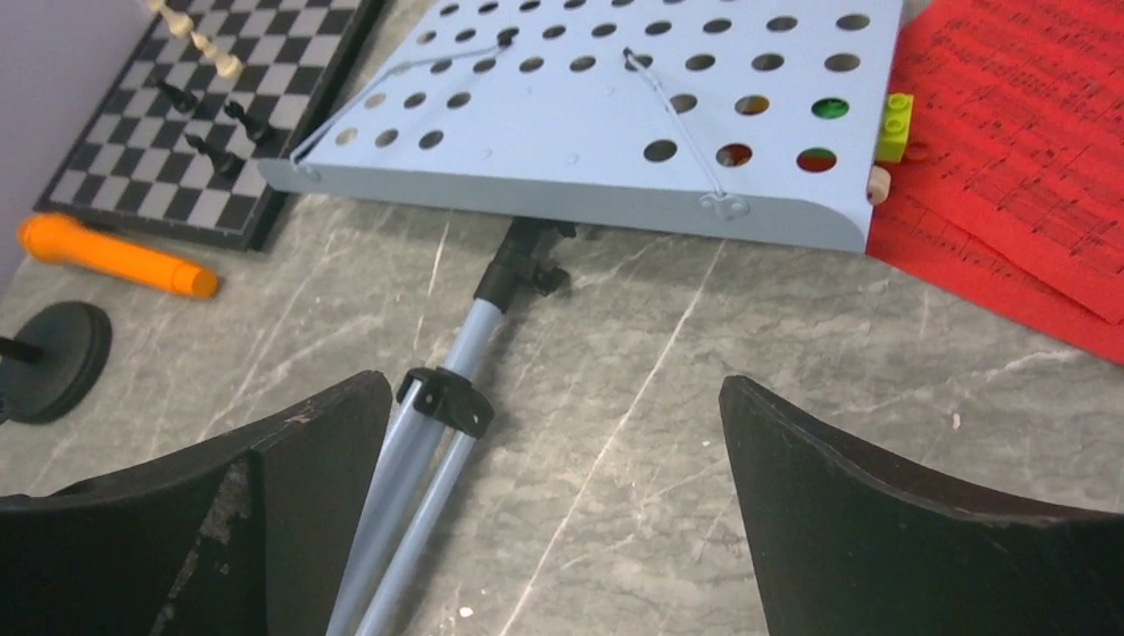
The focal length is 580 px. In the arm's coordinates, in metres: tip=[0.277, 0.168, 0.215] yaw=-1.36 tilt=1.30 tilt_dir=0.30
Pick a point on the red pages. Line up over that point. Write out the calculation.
Red pages: pixel (1035, 107)
Going straight down, the gripper lands at: (677, 487)
Offset right in the image ≈ 0.232 m
Offset up in the image ≈ 0.211 m
Image right, in the arm's axes = (cos(yaw), sin(yaw)) = (cos(-1.36), sin(-1.36)) = (0.209, -0.978)
Image up, in the arm's axes = (-sin(yaw), cos(yaw)) = (0.978, 0.209)
Move = offset right · image right + offset up · image up = 0.232 · (0.209, -0.978) + 0.211 · (0.978, 0.209) = (0.255, -0.183) m
Target = tip + move = (0.277, 0.168) + (0.255, -0.183) = (0.532, -0.015) m
Distance to move = √(0.255² + (-0.183)²) = 0.314 m
Lined up before moving (within 0.02 m)? 0.314 ≥ 0.02, so no
